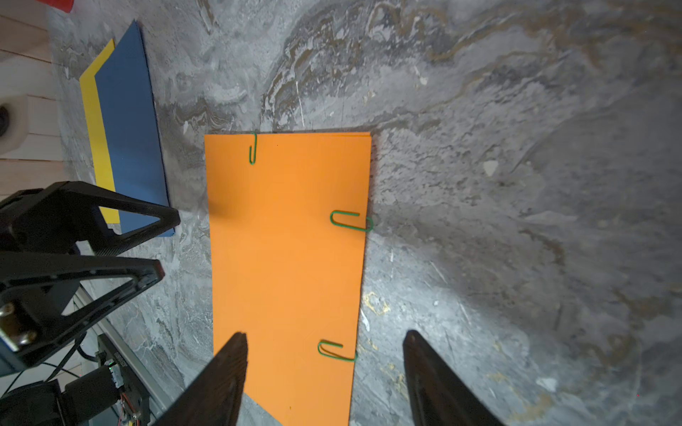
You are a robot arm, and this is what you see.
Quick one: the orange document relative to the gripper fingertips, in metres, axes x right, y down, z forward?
[-0.029, -0.016, 0.076]
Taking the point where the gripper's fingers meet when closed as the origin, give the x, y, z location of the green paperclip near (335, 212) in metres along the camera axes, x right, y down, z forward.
[0.004, -0.049, 0.049]
